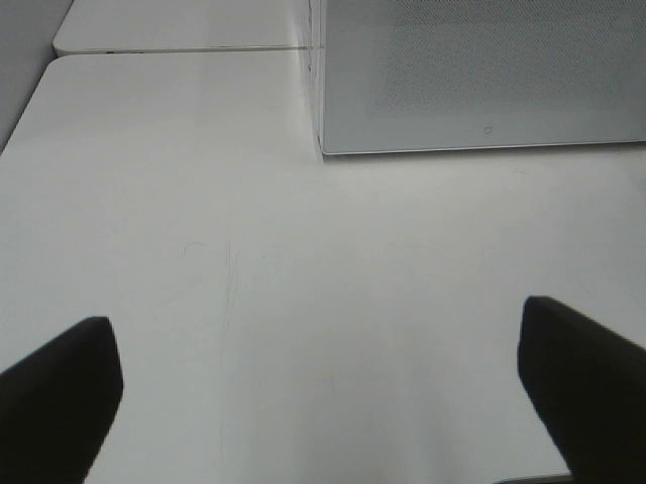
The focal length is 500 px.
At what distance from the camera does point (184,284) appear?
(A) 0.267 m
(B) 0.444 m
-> (B)
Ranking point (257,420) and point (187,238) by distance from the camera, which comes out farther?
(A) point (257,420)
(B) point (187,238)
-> (B)
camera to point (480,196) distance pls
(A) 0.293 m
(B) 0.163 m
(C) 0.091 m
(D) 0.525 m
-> (D)
